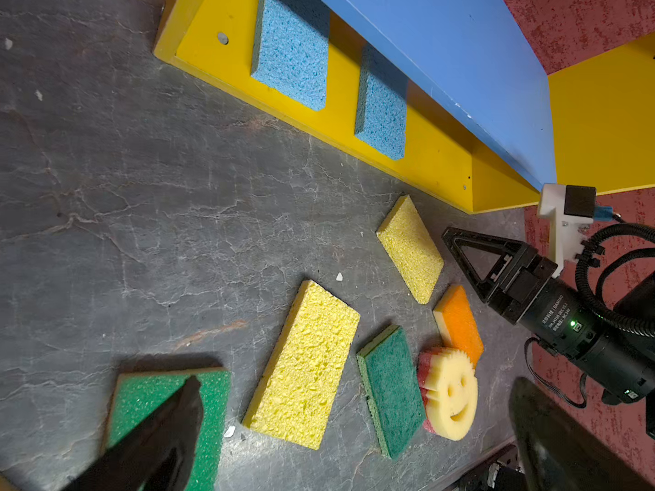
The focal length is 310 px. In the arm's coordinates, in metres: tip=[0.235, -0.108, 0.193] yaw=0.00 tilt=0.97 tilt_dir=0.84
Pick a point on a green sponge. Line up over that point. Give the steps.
Green sponge: at (143, 391)
Where the gripper would land: (174, 335)
Error right in the image ≈ -0.020 m
Error up in the image ≈ -0.027 m
Image right, in the arm's axes = (cos(yaw), sin(yaw)) = (cos(0.00), sin(0.00)) = (1.000, 0.000)
Image up, in the arm's axes = (-sin(yaw), cos(yaw)) = (0.000, 1.000)
Move = error right * image right + error up * image up = -0.020 * (1.000, 0.000) + (-0.027) * (0.000, 1.000) = (-0.020, -0.027) m
Target = tip + move = (0.235, -0.108) + (-0.020, -0.027) = (0.215, -0.135) m
Distance to move = sqrt((-0.020)^2 + (-0.027)^2) = 0.034 m
Already lined up (within 0.02 m)? 0.034 >= 0.02, so no
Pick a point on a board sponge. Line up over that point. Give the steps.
Board sponge: at (290, 406)
Where the gripper would land: (174, 335)
Error right in the image ≈ 0.090 m
Error up in the image ≈ -0.061 m
Image right, in the arm's axes = (cos(yaw), sin(yaw)) = (cos(0.00), sin(0.00)) = (1.000, 0.000)
Image up, in the arm's axes = (-sin(yaw), cos(yaw)) = (0.000, 1.000)
Move = error right * image right + error up * image up = 0.090 * (1.000, 0.000) + (-0.061) * (0.000, 1.000) = (0.090, -0.061) m
Target = tip + move = (0.235, -0.108) + (0.090, -0.061) = (0.325, -0.169) m
Distance to move = sqrt(0.090^2 + (-0.061)^2) = 0.109 m
Already lined up (within 0.02 m)? 0.109 >= 0.02, so no
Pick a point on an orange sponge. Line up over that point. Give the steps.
Orange sponge: at (452, 312)
Where the gripper would land: (174, 335)
Error right in the image ≈ 0.359 m
Error up in the image ≈ -0.005 m (measured parallel to the ground, though from here the point appears above the landing spot)
Image right, in the arm's axes = (cos(yaw), sin(yaw)) = (cos(0.00), sin(0.00)) = (1.000, 0.000)
Image up, in the arm's axes = (-sin(yaw), cos(yaw)) = (0.000, 1.000)
Move = error right * image right + error up * image up = 0.359 * (1.000, 0.000) + (-0.005) * (0.000, 1.000) = (0.359, -0.005) m
Target = tip + move = (0.235, -0.108) + (0.359, -0.005) = (0.594, -0.113) m
Distance to move = sqrt(0.359^2 + (-0.005)^2) = 0.359 m
Already lined up (within 0.02 m)? 0.359 >= 0.02, so no
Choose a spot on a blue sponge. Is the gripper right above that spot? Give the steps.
Blue sponge: at (290, 51)
Where the gripper would land: (174, 335)
Error right in the image ≈ 0.068 m
Error up in the image ≈ 0.238 m
Image right, in the arm's axes = (cos(yaw), sin(yaw)) = (cos(0.00), sin(0.00)) = (1.000, 0.000)
Image up, in the arm's axes = (-sin(yaw), cos(yaw)) = (0.000, 1.000)
Move = error right * image right + error up * image up = 0.068 * (1.000, 0.000) + 0.238 * (0.000, 1.000) = (0.068, 0.238) m
Target = tip + move = (0.235, -0.108) + (0.068, 0.238) = (0.303, 0.130) m
Distance to move = sqrt(0.068^2 + 0.238^2) = 0.248 m
Lined up (within 0.02 m)? 0.248 >= 0.02, so no
